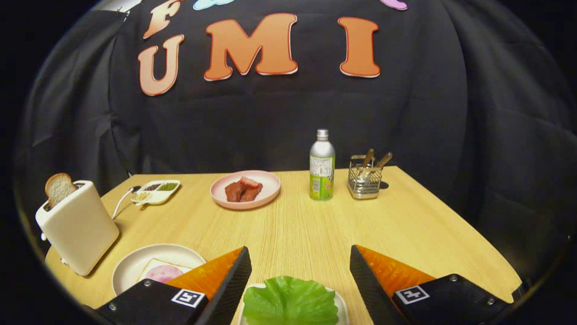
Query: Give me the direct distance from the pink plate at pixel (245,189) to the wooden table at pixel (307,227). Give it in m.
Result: 0.226 metres.
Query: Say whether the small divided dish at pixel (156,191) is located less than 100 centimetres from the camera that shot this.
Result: Yes.
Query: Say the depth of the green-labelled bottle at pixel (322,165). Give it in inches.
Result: 18.1 inches.
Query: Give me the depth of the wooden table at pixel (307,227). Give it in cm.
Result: 39.1 centimetres.
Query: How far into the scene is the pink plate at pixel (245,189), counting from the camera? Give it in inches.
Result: 21.1 inches.
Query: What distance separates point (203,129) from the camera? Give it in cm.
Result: 77.7 centimetres.
